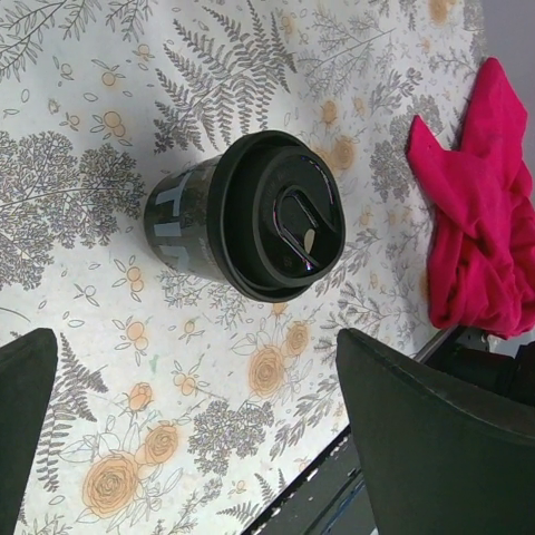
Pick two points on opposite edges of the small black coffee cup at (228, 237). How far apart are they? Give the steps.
Physical size ≈ 10.7 cm
Edges: (171, 268), (335, 182)
Size in pixels = √((335 − 171)² + (268 − 182)²) = 185 px
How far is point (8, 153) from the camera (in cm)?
25.7
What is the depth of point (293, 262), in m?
0.243
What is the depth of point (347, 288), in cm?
44.7
